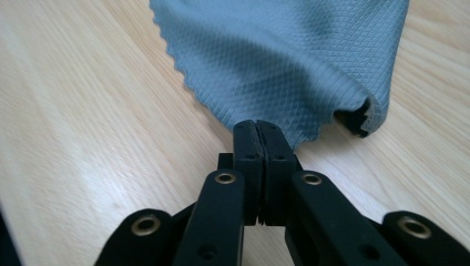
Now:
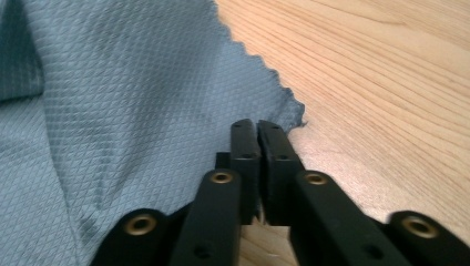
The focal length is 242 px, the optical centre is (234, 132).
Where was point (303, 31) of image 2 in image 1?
out of view
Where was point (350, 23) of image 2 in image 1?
out of view
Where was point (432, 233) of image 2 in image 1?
on the gripper
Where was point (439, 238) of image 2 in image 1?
on the gripper
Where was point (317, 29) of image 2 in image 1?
out of view
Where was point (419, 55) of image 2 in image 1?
out of view
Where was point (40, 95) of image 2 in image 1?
out of view
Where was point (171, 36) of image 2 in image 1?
out of view
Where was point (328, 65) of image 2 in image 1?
out of view
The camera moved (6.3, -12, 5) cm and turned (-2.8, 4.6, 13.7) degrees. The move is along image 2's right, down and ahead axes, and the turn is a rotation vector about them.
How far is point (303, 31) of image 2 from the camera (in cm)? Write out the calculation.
Same point in image 1: out of view, so can't triangulate
Estimated depth ≈ 14.2 cm
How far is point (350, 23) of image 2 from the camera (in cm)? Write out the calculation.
Same point in image 1: out of view, so can't triangulate
Estimated depth ≈ 14.5 cm
